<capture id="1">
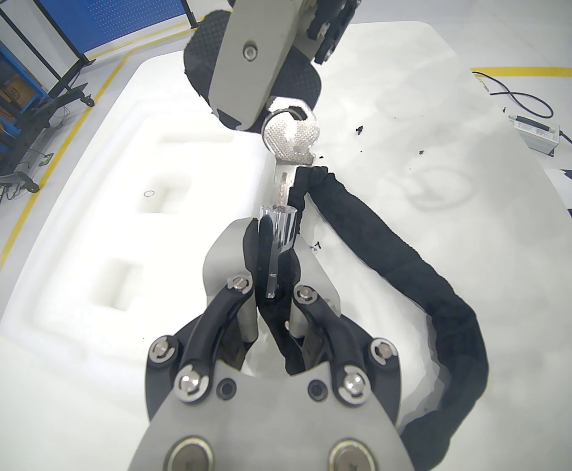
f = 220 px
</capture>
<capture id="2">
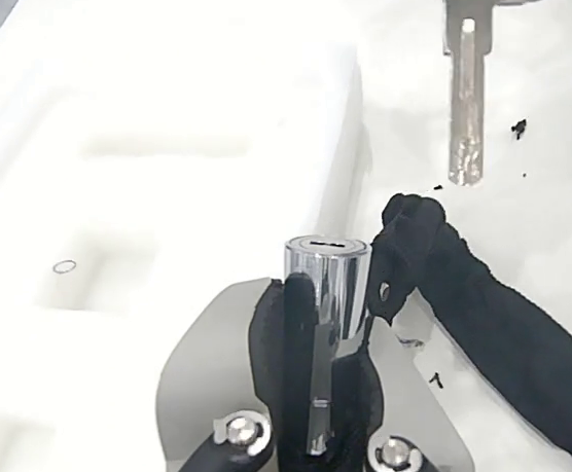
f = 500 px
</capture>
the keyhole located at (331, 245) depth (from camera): 4.2 inches
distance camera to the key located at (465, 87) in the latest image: 4.2 inches
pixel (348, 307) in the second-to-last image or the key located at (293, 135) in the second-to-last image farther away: Pixel (348, 307) in the second-to-last image
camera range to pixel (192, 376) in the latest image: 3.4 inches
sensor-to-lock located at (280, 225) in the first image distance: 3.9 inches
